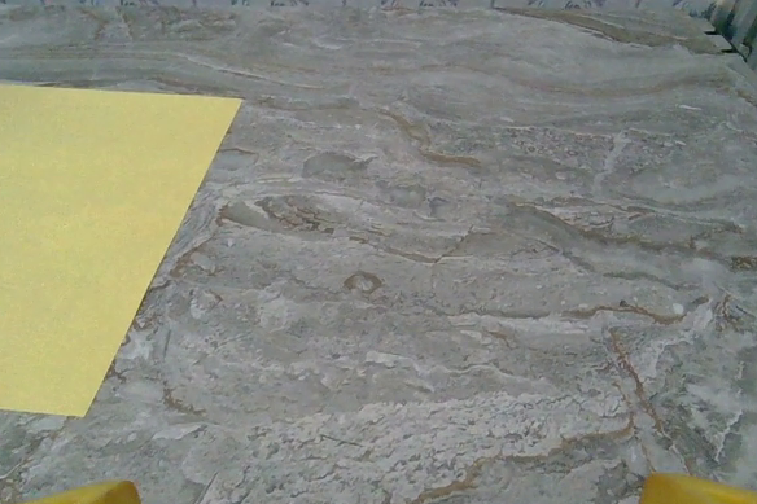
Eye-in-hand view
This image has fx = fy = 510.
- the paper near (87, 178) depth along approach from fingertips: 0.177 metres
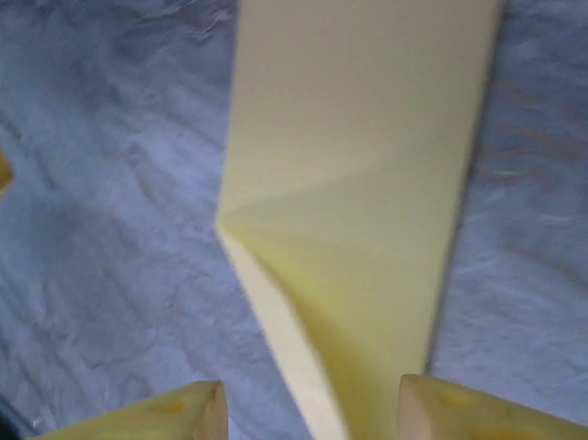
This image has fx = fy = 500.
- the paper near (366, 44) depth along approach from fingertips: 0.096 metres
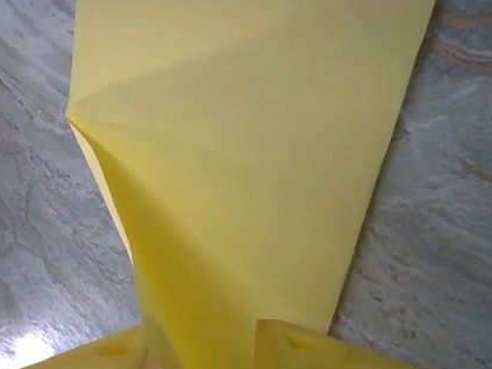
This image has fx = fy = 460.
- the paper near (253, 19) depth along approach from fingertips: 0.036 metres
